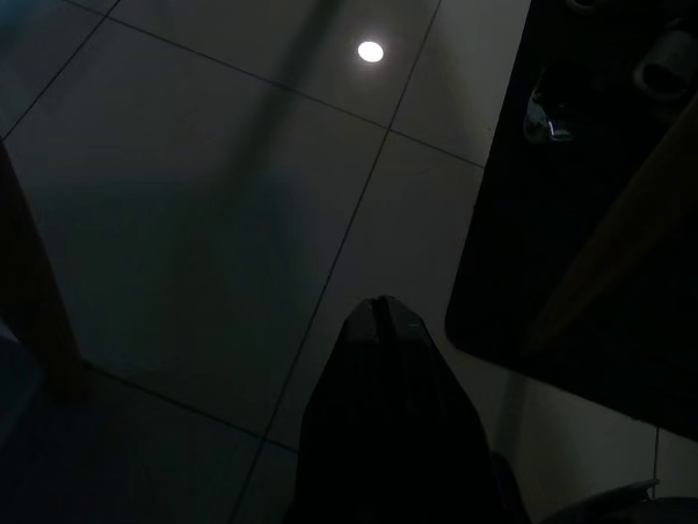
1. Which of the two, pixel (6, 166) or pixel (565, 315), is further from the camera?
Pixel (565, 315)
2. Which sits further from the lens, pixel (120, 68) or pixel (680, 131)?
Pixel (120, 68)
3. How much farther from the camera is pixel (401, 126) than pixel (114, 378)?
23.7 cm
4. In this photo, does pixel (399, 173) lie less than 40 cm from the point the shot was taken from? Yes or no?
No
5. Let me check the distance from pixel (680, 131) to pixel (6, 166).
46.4 cm
